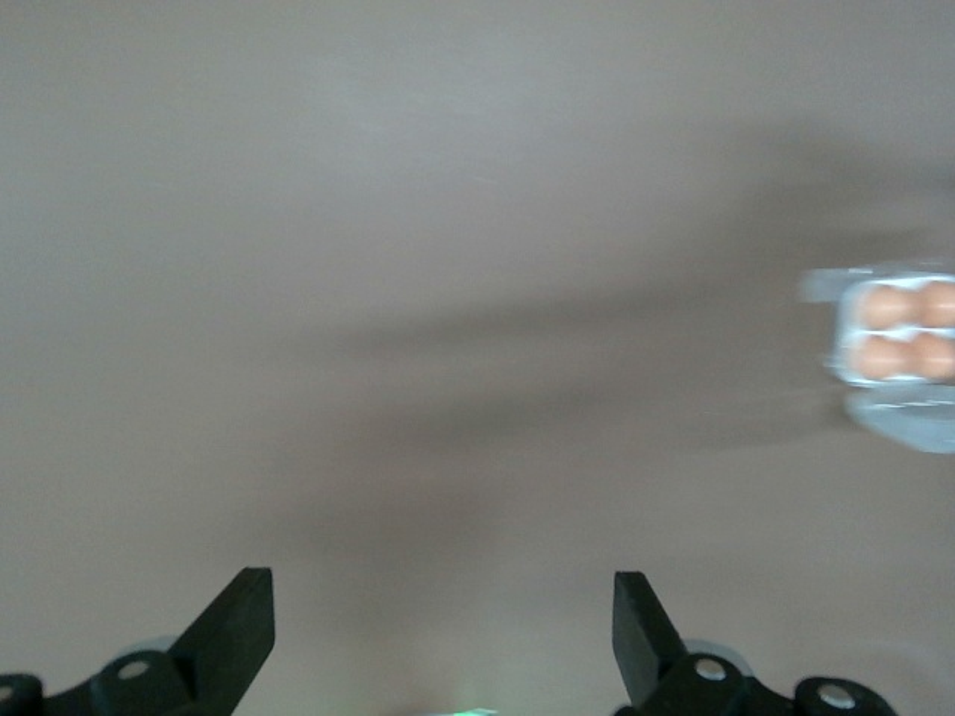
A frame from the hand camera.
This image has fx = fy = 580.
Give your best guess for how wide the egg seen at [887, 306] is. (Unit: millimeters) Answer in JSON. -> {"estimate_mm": 36}
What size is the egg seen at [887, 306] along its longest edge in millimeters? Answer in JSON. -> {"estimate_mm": 54}
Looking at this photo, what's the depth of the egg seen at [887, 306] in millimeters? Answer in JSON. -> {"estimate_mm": 490}
